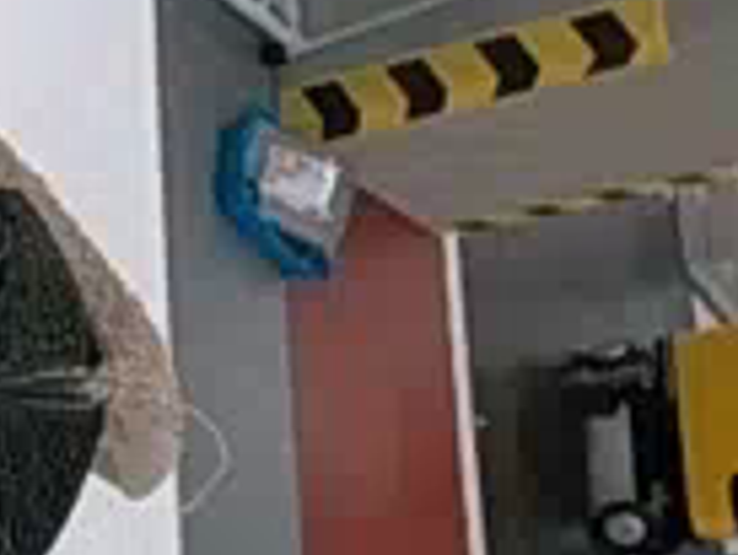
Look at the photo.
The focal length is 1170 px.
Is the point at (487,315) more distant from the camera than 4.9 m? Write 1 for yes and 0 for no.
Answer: 0
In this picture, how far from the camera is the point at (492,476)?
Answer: 3.24 m
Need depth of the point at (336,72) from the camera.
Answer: 2.36 m
